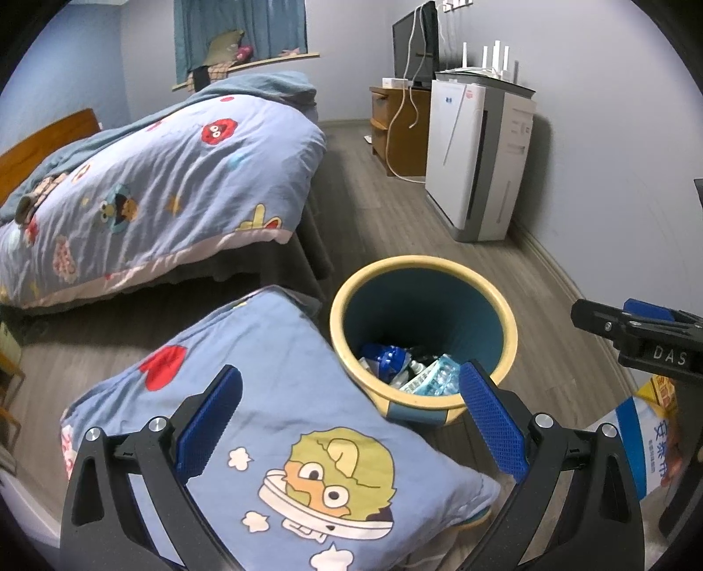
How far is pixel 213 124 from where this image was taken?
0.418 meters

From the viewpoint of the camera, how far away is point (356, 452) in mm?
256

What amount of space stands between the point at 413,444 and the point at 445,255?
28.55 inches

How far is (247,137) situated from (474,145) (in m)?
0.652

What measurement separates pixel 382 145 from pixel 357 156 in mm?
372

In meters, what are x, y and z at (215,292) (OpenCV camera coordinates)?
(-0.426, 0.007, 0.771)

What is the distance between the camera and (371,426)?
273mm

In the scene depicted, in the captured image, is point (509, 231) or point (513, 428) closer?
point (513, 428)

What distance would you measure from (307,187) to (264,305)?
20.5cm

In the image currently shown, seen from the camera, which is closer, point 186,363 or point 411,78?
point 186,363

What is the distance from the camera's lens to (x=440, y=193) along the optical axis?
100.3 centimetres

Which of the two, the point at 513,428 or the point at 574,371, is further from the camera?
the point at 574,371

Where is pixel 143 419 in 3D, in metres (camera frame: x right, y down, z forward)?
(-0.293, 0.181, 0.263)

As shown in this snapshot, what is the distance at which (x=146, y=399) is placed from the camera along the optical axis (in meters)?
0.286

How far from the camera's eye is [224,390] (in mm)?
91

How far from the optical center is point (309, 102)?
1.889ft

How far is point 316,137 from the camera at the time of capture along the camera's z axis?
42.9cm

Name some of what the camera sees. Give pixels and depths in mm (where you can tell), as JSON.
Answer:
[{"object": "round bin", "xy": [352, 302], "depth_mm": 399}, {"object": "cartoon duvet", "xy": [145, 188], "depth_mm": 435}, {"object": "wooden cabinet", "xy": [400, 127], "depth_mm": 1172}, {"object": "cartoon-print pillow", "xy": [273, 435], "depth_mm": 272}, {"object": "white air purifier", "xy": [479, 157], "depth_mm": 703}, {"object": "blue-and-white packet", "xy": [646, 439]}]
